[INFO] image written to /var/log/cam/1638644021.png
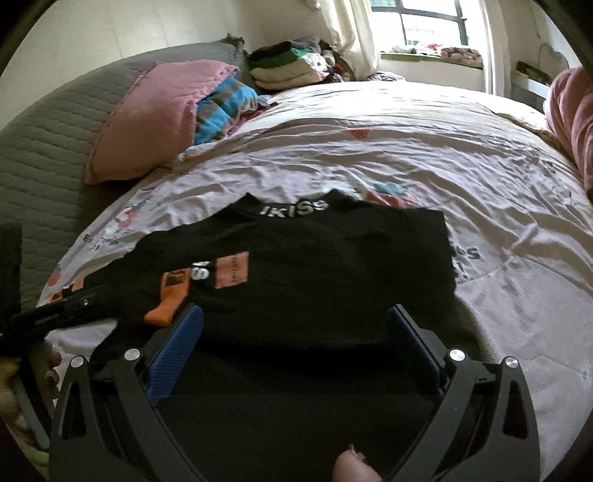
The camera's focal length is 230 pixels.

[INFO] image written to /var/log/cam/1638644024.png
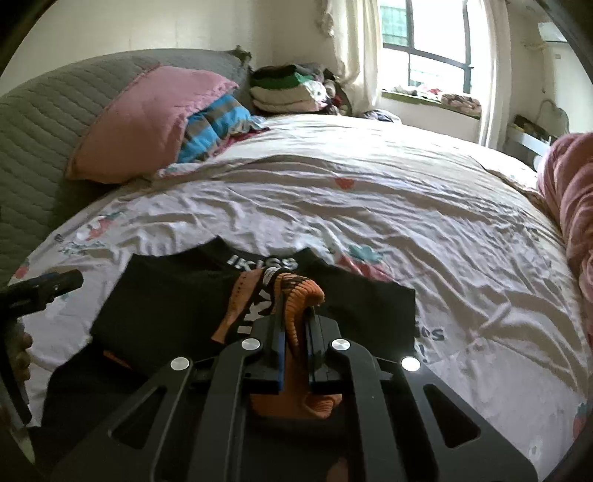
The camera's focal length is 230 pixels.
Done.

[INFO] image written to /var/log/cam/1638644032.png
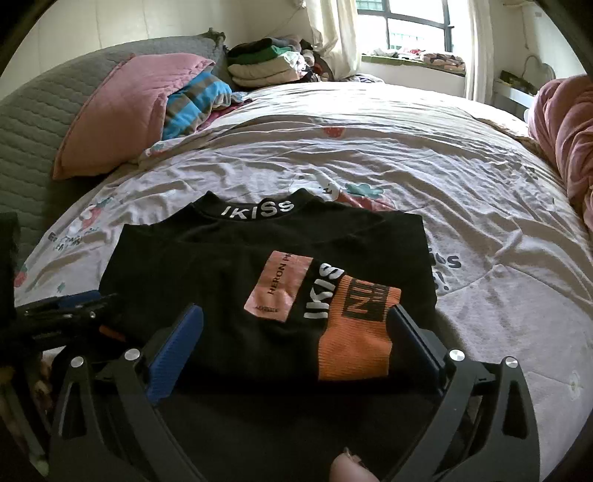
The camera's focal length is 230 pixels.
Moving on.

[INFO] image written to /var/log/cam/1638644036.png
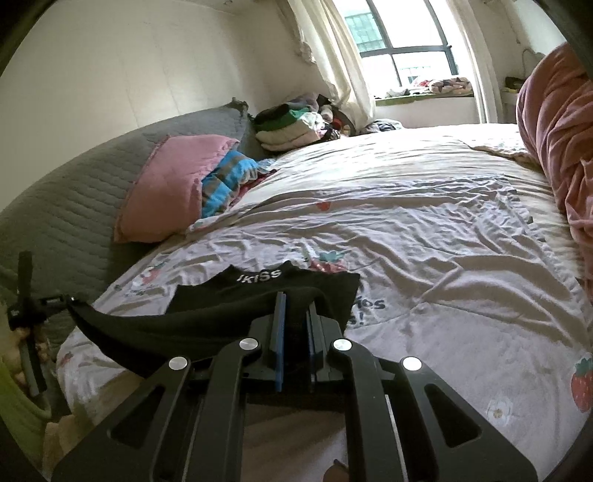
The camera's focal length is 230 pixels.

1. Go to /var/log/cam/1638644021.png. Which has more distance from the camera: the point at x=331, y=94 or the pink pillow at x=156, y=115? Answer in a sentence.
The point at x=331, y=94 lies farther out.
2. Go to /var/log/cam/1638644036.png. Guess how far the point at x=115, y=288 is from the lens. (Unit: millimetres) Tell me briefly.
614 mm from the camera.
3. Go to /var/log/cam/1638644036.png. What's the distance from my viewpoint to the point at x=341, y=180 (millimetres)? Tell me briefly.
Close to 791 mm.
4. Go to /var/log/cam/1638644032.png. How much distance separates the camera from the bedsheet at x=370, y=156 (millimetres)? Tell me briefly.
Approximately 354 mm.
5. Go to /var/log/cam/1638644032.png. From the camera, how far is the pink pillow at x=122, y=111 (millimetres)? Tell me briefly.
Roughly 420 mm from the viewpoint.
